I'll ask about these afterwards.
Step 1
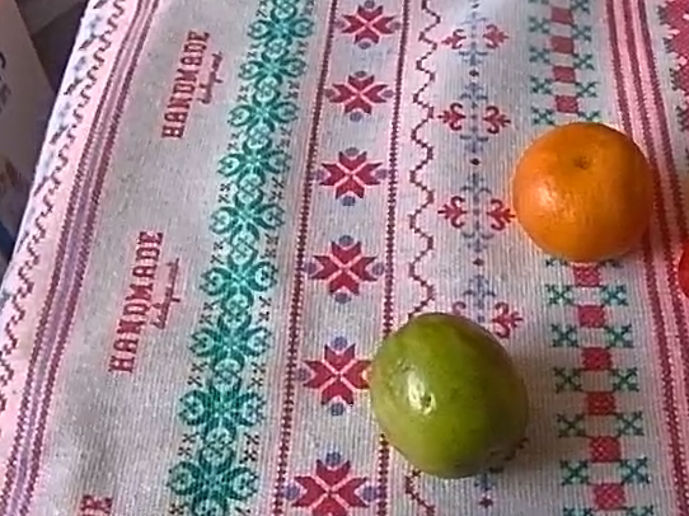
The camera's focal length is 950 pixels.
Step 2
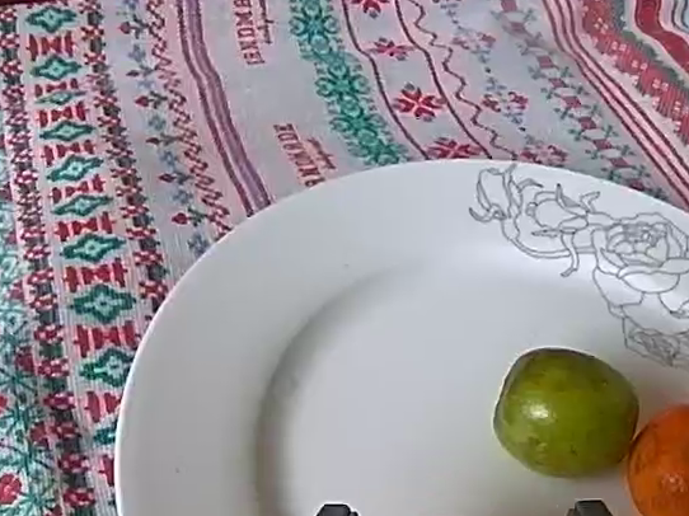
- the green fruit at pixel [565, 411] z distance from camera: 21.0cm
